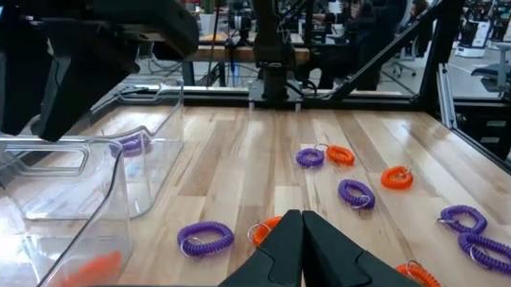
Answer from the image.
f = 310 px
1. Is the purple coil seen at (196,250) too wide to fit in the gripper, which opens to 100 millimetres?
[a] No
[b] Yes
[a]
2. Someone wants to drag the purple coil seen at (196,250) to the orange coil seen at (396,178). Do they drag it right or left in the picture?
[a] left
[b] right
[b]
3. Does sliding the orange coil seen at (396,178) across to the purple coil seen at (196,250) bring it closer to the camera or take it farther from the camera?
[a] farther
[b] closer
[b]
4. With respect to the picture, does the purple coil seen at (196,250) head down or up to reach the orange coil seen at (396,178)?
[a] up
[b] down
[a]
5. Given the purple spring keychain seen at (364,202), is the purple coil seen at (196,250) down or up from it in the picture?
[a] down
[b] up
[a]
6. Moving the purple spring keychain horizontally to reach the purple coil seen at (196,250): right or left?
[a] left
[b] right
[a]
